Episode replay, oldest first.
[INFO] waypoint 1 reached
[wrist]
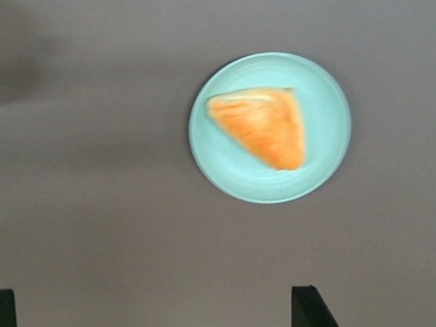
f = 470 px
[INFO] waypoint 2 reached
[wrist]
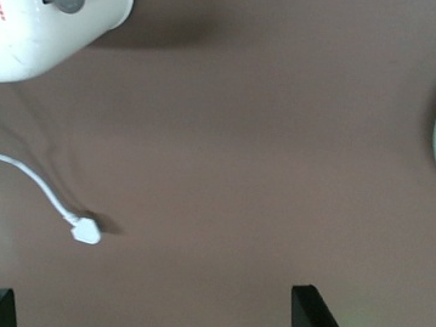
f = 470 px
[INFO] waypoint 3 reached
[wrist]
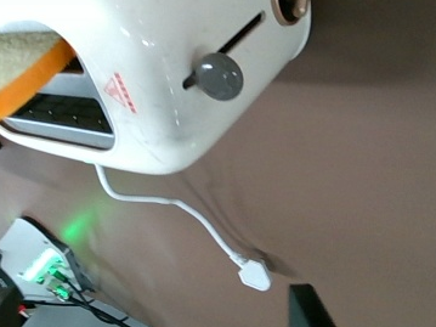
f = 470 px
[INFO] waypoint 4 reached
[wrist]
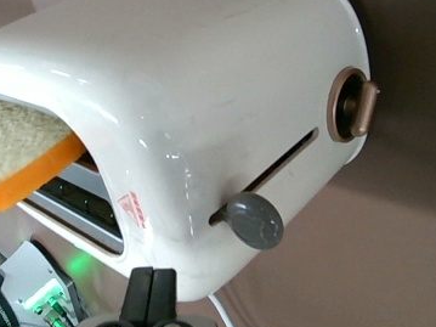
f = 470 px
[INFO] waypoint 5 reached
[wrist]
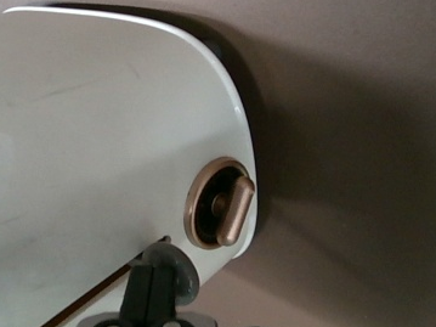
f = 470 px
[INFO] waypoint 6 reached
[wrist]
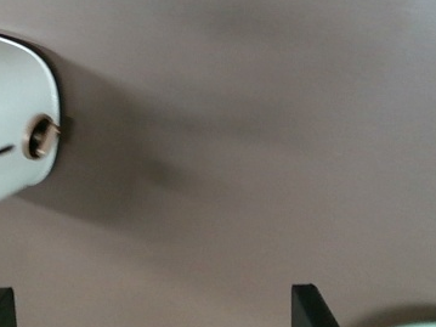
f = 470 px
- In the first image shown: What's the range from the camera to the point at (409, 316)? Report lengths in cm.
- Approx. 72.0 cm
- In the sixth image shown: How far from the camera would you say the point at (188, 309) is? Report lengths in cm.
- Approx. 44.3 cm
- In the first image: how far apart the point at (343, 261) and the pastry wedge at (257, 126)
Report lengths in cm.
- Approx. 25.1 cm
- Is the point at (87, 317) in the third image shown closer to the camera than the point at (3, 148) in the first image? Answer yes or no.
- No
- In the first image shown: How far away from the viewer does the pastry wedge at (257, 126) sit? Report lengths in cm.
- Approx. 57.5 cm
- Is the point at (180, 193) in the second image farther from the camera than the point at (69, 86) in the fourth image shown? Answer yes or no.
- Yes
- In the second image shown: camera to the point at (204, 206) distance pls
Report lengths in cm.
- Approx. 57.4 cm
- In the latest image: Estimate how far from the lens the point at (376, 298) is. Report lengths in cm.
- Approx. 38.4 cm
